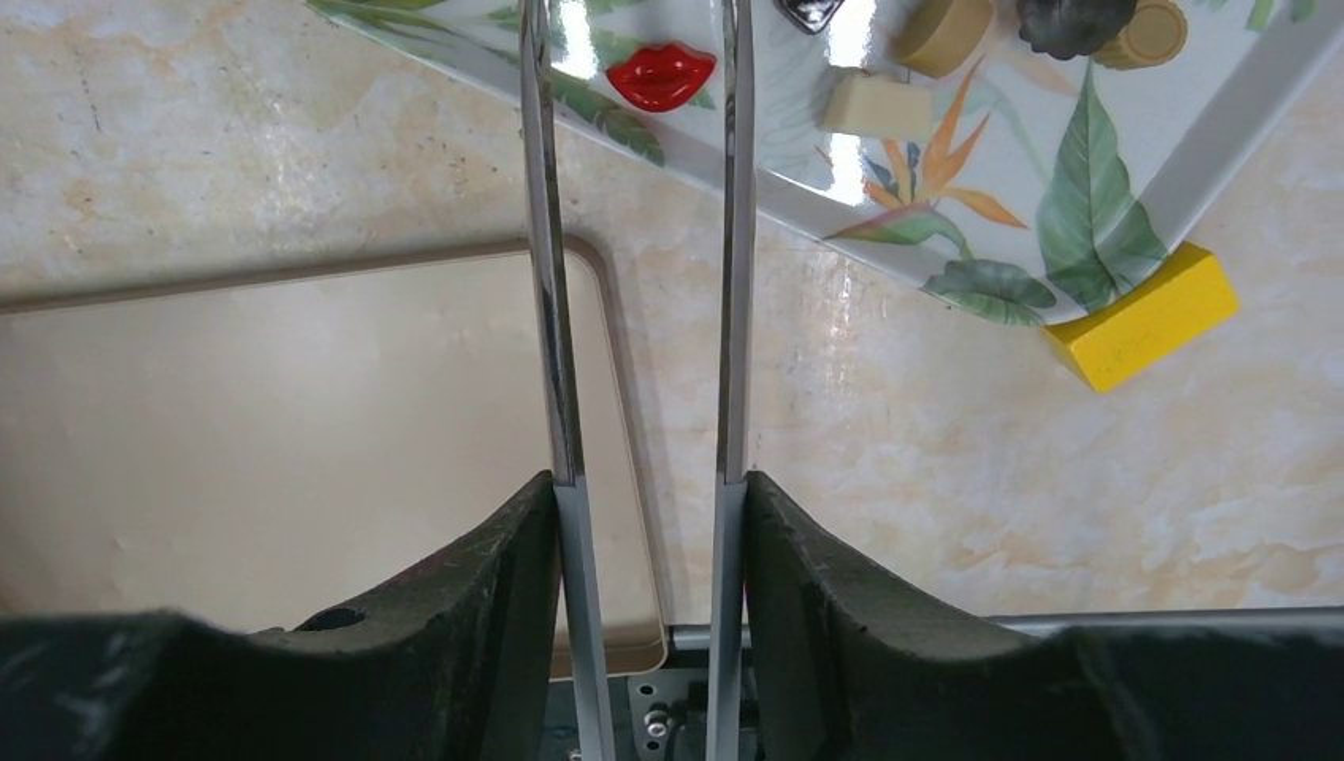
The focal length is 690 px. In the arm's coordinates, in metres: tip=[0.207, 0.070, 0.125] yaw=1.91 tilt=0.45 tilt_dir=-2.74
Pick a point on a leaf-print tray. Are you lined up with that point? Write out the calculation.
Leaf-print tray: pixel (1024, 213)
Where the gripper would land: (669, 315)
Offset right in the image ≈ 0.120 m
Offset up in the image ≈ 0.039 m
Image right, in the arm's axes = (cos(yaw), sin(yaw)) = (cos(1.91), sin(1.91)) = (-0.333, 0.943)
Image up, in the arm's axes = (-sin(yaw), cos(yaw)) = (-0.943, -0.333)
Move = offset right × image right + offset up × image up = 0.120 × (-0.333, 0.943) + 0.039 × (-0.943, -0.333) = (-0.077, 0.100) m
Goal = tip + move = (0.207, 0.070) + (-0.077, 0.100) = (0.130, 0.170) m
Length of the move = √((-0.077)² + 0.100²) = 0.126 m
Lined up (within 0.02 m)? 0.126 ≥ 0.02, so no
